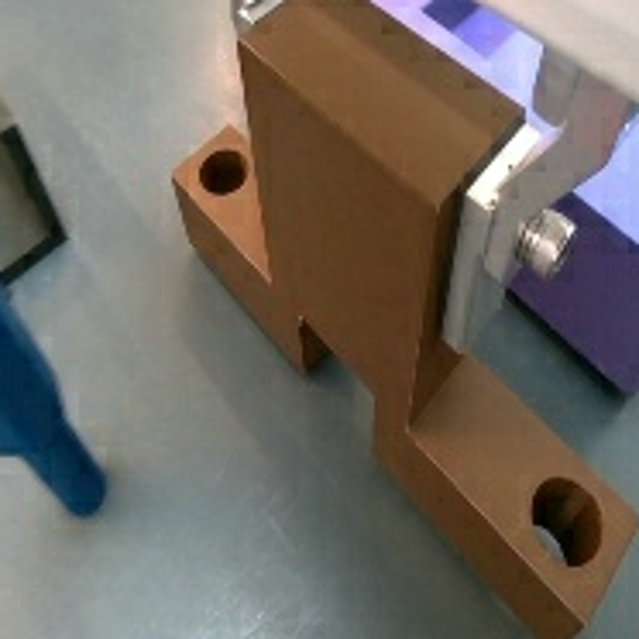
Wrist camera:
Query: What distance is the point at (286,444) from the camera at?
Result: 196 millimetres
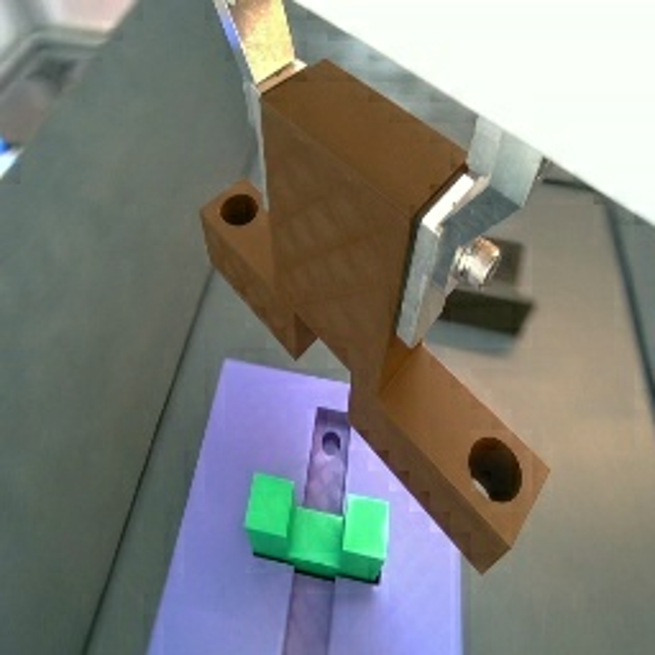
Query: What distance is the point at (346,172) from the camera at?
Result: 120 millimetres
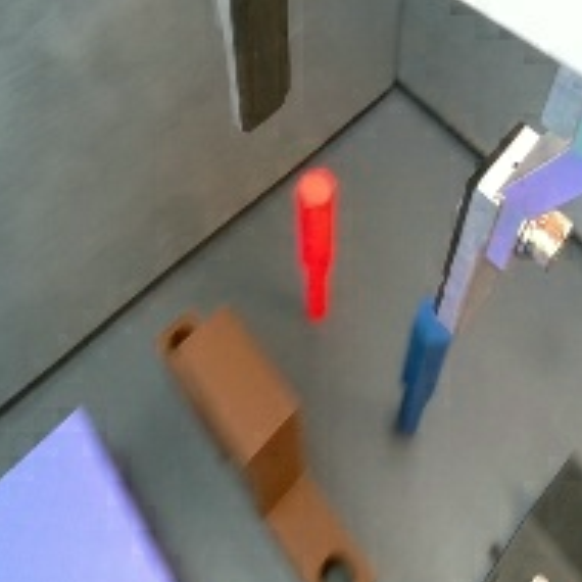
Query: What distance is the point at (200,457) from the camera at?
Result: 322 millimetres
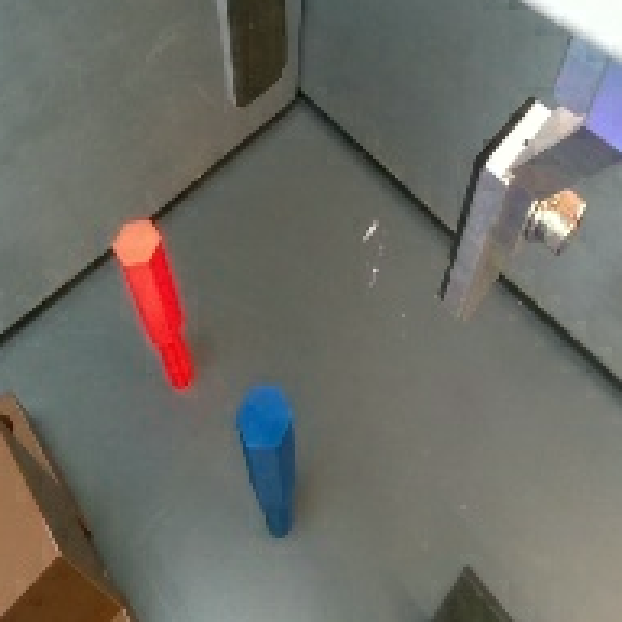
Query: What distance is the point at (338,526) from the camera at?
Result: 284 millimetres
